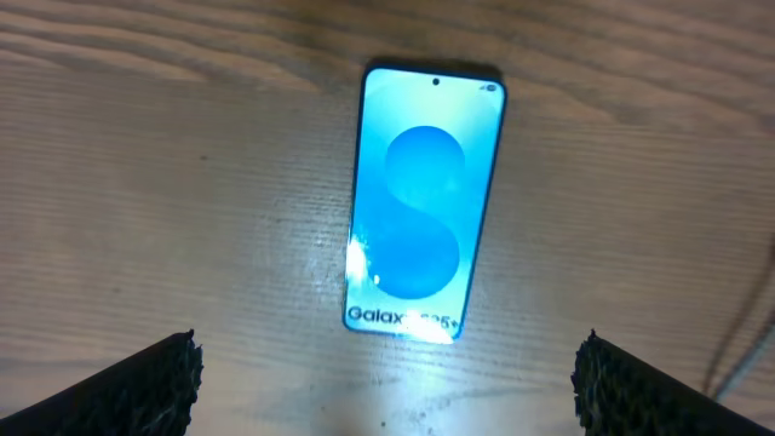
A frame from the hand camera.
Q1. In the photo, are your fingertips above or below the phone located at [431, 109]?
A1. Below.

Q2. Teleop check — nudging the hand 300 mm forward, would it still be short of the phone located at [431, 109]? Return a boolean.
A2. False

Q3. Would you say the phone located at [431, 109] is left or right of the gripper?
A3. Right.

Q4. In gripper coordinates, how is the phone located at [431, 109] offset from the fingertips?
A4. Right: 22 mm; up: 33 mm; forward: 137 mm.

